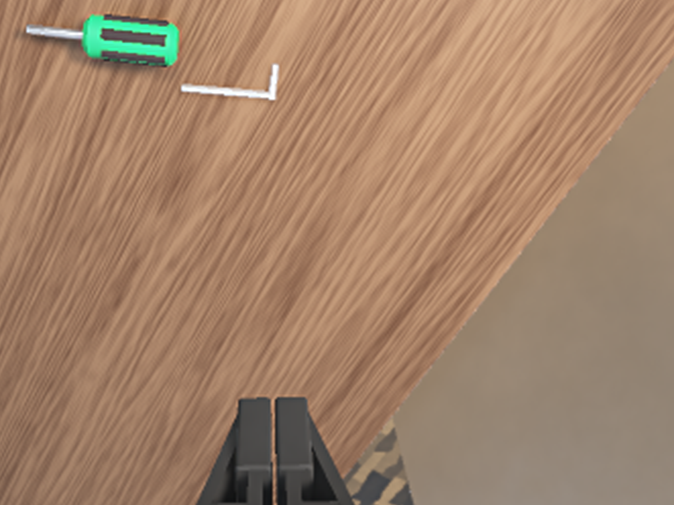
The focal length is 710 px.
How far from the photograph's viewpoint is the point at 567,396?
2.686ft

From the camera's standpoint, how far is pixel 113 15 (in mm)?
356

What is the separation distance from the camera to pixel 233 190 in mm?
426

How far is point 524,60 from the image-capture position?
1.333ft

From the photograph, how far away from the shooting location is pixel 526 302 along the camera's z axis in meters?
0.95

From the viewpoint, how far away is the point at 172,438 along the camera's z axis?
1.694ft

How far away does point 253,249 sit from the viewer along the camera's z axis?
1.467ft

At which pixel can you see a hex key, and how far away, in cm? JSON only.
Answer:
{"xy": [239, 92], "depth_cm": 39.3}

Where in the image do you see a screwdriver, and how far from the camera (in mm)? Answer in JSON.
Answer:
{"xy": [123, 39], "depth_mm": 352}

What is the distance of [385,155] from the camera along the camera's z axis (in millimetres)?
426
